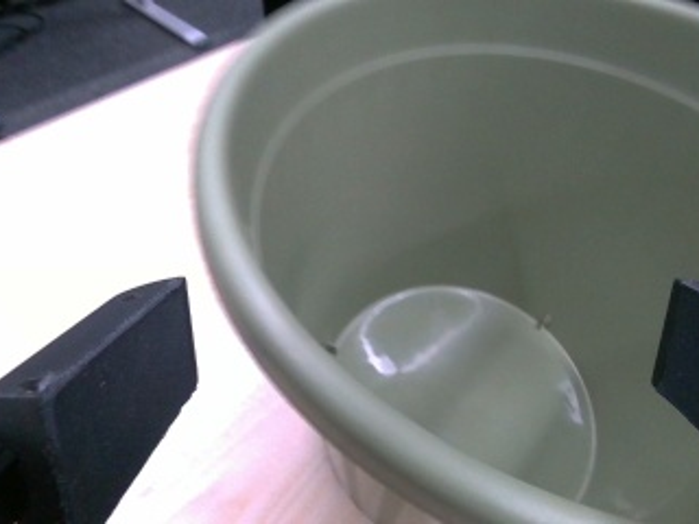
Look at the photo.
**Report the point-to-point distance between pixel (569, 81) and pixel (191, 293).
A. 22 inches
B. 5 inches
C. 47 inches
D. 10 inches**
D.

**Seen from the camera, which is farther off, pixel (221, 86) or pixel (569, 81)?
A. pixel (569, 81)
B. pixel (221, 86)**
A.

**Where along the depth axis is pixel (625, 367), counting from the camera?
A. 8 inches
B. 36 inches
C. 17 inches**
A.

**camera to pixel (191, 293) distance pls
A. 7 inches
B. 13 inches
C. 4 inches**
B.

**If you measured straight from pixel (625, 367) to pixel (221, 86) with a ruler, what would you get?
A. 4 inches
B. 8 inches
C. 1 inch
D. 2 inches**
B.

**How far does the camera sit from pixel (186, 197)?
A. 25 inches
B. 15 inches**
B.

